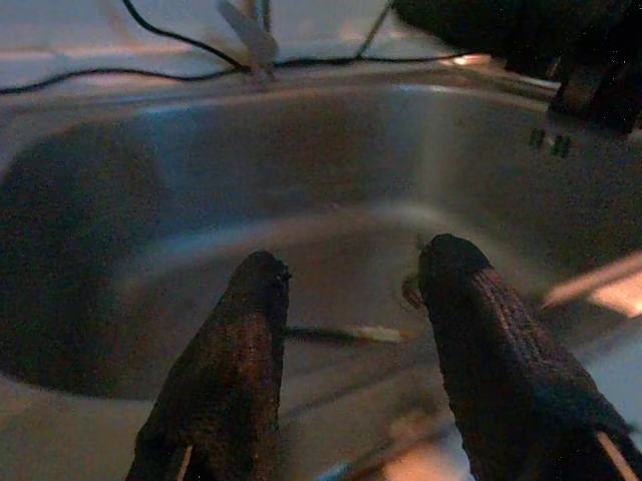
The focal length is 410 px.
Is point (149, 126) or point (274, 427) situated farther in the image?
point (149, 126)

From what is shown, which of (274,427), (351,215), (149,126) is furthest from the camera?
(351,215)

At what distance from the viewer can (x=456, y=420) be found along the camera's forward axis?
0.076 metres

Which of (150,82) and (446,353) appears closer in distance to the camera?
(446,353)

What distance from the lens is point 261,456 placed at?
6.3 centimetres

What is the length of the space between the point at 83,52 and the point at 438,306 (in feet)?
1.578

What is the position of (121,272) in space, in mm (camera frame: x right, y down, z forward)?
(-201, 30, 395)

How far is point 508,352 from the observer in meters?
0.063

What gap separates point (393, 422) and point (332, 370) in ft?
0.080

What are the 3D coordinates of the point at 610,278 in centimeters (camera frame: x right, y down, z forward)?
(11.7, 1.5, 16.7)

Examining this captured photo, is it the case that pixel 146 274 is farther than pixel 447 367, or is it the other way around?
pixel 146 274

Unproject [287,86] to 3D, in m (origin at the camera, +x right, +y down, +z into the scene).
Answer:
(-0.043, -0.171, 0.443)

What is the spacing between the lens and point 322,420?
108 mm

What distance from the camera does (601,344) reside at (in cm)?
13.7

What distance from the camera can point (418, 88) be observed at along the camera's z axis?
0.485 meters

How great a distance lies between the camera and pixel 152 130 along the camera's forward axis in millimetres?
392

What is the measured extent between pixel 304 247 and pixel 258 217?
0.065 m

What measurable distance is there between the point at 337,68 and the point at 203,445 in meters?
0.487

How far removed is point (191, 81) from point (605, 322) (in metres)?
0.443

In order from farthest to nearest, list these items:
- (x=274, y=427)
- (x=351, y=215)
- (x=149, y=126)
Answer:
(x=351, y=215) > (x=149, y=126) > (x=274, y=427)

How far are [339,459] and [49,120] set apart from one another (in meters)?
0.371

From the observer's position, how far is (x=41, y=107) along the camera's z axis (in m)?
0.353

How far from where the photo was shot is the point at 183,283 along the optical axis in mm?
414
